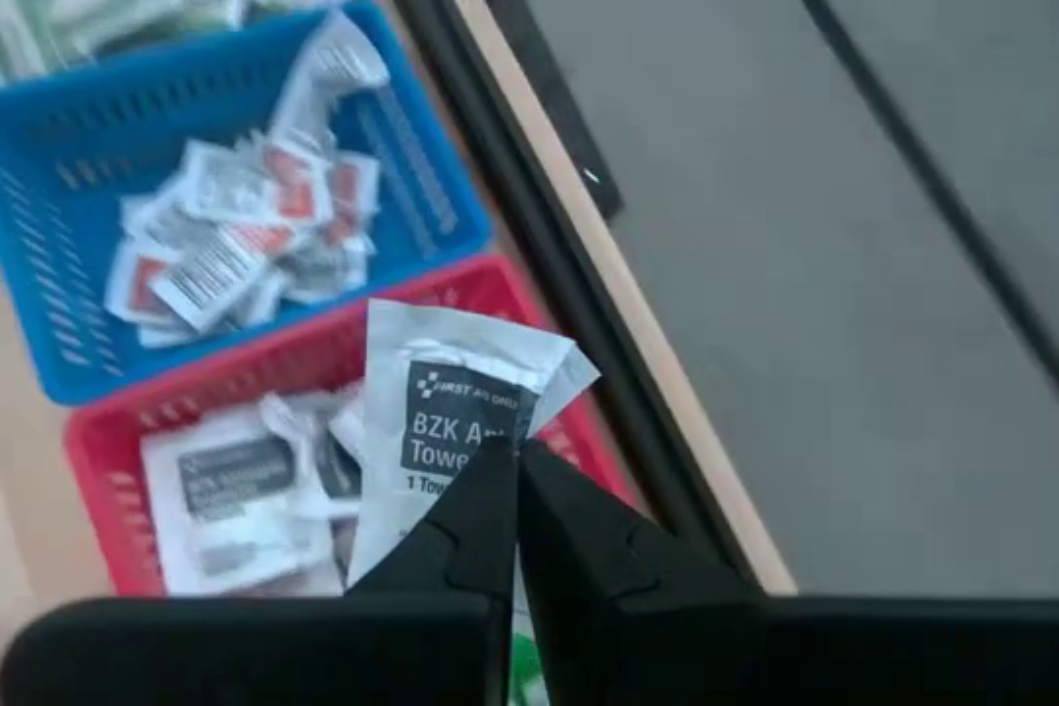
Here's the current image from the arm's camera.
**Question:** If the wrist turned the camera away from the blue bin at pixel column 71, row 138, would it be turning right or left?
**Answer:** right

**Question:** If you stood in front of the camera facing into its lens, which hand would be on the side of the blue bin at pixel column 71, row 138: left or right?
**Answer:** right

